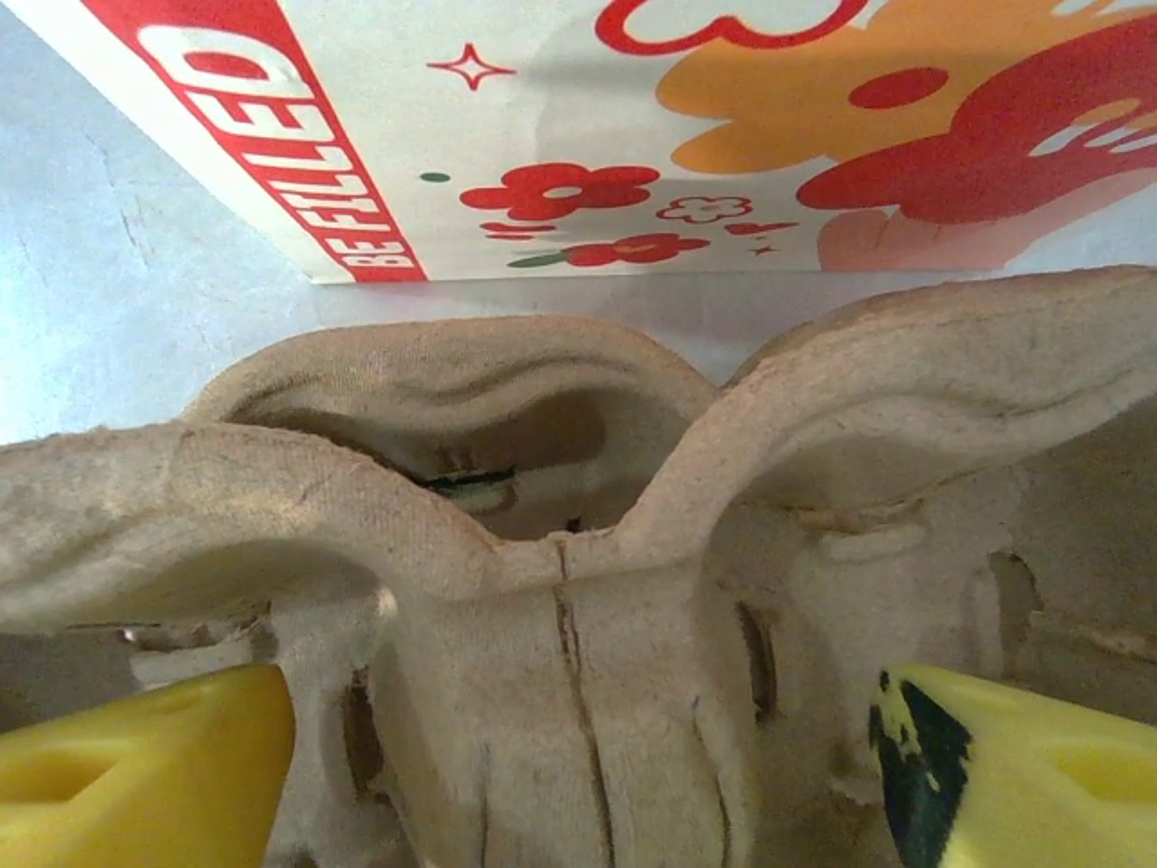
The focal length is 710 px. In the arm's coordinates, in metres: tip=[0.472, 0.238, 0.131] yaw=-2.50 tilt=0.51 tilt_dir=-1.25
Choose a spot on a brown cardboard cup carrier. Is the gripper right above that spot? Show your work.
Brown cardboard cup carrier: pixel (581, 597)
Where the gripper would land: (581, 704)
Offset right in the image: about -0.003 m
Offset up in the image: about 0.018 m
Image right, in the arm's axes = (cos(yaw), sin(yaw)) = (cos(-2.50), sin(-2.50)) = (-0.801, -0.598)
Image up, in the arm's axes = (-sin(yaw), cos(yaw)) = (0.598, -0.801)
Move = offset right * image right + offset up * image up = -0.003 * (-0.801, -0.598) + 0.018 * (0.598, -0.801) = (0.013, -0.013) m
Goal = tip + move = (0.472, 0.238) + (0.013, -0.013) = (0.485, 0.225) m
Length of the move = sqrt(0.013^2 + (-0.013)^2) = 0.018 m
Lined up (within 0.02 m)? 0.018 < 0.02, so yes
